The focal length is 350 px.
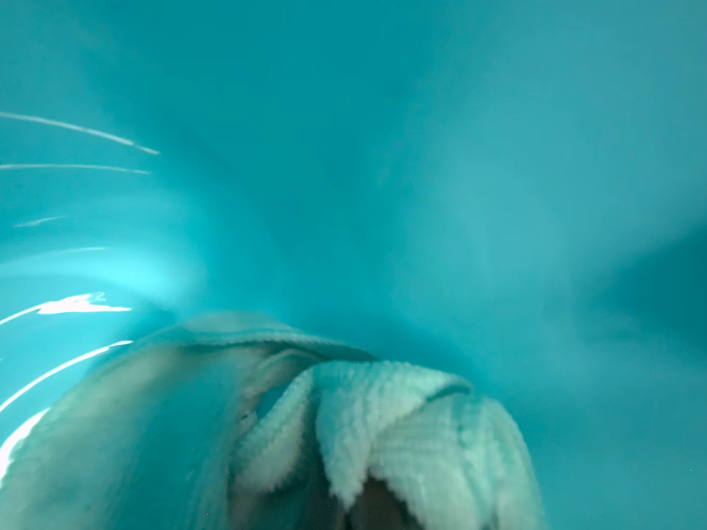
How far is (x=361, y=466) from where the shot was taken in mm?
75

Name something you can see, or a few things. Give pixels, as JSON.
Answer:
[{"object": "cloth", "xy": [419, 436]}]

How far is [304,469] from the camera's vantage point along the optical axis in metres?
0.087

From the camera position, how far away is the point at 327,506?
0.070 meters

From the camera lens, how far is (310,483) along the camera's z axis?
0.253 ft

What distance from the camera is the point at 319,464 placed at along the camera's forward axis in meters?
0.082

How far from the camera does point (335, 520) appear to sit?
6.8cm

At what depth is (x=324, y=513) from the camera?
0.068m
